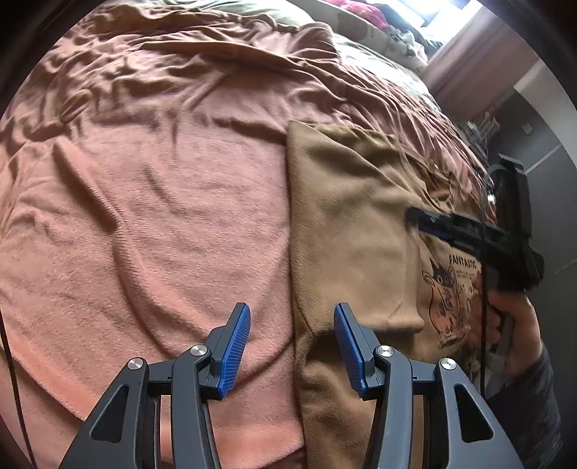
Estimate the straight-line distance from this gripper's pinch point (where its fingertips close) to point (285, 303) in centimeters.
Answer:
2.2

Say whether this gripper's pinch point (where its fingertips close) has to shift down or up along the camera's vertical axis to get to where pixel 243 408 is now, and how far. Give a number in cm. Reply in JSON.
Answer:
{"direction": "down", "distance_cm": 6.4}

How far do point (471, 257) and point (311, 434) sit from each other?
370 mm

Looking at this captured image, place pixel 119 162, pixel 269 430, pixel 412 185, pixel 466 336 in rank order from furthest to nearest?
pixel 412 185 > pixel 466 336 > pixel 119 162 > pixel 269 430

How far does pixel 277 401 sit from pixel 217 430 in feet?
0.145

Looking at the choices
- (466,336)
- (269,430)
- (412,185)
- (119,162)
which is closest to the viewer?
(269,430)

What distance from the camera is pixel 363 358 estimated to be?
0.070 meters

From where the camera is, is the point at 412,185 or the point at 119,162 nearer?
the point at 119,162

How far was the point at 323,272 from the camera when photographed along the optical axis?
0.163 m

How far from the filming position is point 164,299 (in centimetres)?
11.7

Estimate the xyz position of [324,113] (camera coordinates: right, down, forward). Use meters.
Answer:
(0.049, -0.188, 0.260)

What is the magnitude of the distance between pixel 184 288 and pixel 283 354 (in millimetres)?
78

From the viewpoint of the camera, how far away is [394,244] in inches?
8.24

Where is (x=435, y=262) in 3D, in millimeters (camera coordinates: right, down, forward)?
(182, 16, 231)

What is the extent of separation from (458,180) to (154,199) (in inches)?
20.31

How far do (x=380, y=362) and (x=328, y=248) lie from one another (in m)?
0.113

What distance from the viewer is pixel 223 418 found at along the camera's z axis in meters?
0.103

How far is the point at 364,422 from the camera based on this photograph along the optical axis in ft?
0.387

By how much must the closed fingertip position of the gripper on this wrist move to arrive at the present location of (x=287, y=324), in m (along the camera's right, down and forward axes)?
(-0.001, 0.016, 0.015)

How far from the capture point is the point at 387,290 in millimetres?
180

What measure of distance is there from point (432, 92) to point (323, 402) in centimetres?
162.5

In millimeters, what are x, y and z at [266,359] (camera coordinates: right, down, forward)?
(-14, 70, 128)

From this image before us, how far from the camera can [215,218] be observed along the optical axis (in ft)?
0.524

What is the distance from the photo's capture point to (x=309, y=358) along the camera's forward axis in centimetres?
13.1

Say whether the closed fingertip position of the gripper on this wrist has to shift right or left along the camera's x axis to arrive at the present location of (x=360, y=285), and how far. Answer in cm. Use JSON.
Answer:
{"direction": "right", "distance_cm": 5.8}

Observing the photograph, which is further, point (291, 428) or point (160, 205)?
point (160, 205)
